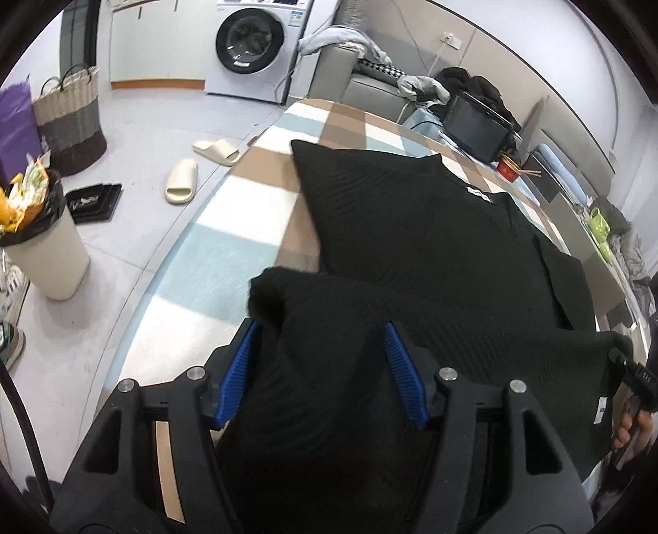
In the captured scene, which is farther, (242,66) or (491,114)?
(242,66)

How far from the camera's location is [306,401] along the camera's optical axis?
0.100 meters

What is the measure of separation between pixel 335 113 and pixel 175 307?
1.282 feet

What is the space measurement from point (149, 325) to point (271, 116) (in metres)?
1.701

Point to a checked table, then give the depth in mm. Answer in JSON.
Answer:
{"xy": [243, 217], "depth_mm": 198}

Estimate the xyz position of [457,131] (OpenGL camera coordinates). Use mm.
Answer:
(557, 530, -826)

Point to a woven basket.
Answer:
(69, 119)

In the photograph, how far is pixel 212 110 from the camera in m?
1.381

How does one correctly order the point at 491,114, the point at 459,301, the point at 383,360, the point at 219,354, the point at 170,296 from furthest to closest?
1. the point at 491,114
2. the point at 459,301
3. the point at 170,296
4. the point at 383,360
5. the point at 219,354

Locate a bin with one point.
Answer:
(41, 242)

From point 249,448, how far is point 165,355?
0.076m

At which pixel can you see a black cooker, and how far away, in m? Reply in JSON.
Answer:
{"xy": [477, 123], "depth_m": 0.745}

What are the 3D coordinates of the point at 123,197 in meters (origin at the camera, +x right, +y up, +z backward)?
(-0.810, 0.263, -0.787)

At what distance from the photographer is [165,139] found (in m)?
1.080

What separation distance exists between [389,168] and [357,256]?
13.8 centimetres

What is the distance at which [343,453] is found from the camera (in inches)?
3.54

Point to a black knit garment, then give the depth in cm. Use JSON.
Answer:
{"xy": [432, 229], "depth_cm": 22.2}

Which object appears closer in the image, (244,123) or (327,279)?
(327,279)

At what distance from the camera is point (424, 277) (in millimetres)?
184

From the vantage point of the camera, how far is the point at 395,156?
295mm

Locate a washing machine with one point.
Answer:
(251, 44)

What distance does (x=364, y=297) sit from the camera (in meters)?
0.145

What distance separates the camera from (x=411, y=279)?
179 millimetres
